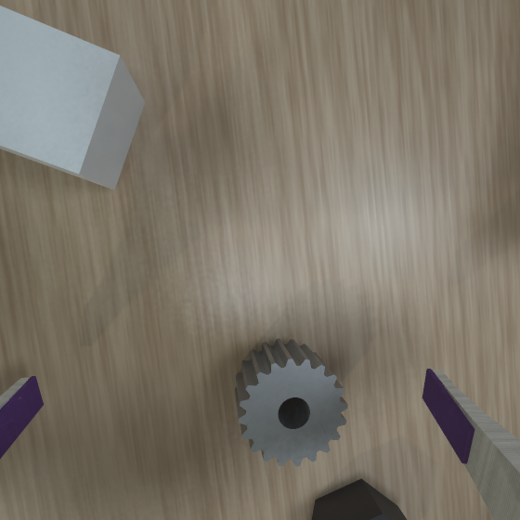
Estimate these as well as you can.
Q1. What is the vertical displacement of the block near 65,100 from the gripper axis in the end effector's frame, in inches? Round it.
A1. up 3

Q2. need to line up on the surface at 84,459, how much each way
(in inches) Round it.
A2. left 2, then down 1

Q3. Please estimate the fingertips' distance from the gear near 295,416. (in inches) Round it. Digits only.
A3. 1

